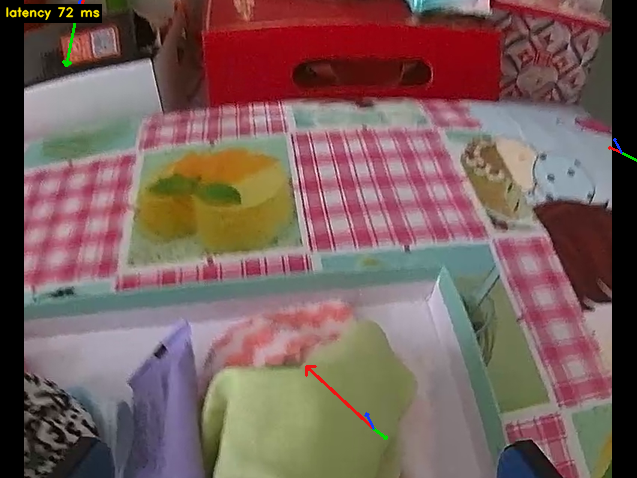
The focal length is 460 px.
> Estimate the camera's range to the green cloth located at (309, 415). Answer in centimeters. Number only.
13.2
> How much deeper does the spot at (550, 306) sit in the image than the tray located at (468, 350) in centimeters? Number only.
4.8
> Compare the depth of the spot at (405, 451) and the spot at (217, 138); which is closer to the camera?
spot at (405, 451)
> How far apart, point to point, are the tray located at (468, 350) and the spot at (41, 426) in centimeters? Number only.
20.4
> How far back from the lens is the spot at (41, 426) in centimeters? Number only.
15.7
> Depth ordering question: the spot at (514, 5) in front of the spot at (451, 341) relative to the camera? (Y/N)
N
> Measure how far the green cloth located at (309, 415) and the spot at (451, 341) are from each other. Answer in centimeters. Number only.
12.6
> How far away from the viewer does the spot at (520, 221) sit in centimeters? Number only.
31.4
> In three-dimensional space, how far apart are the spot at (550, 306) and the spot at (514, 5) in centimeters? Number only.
41.1
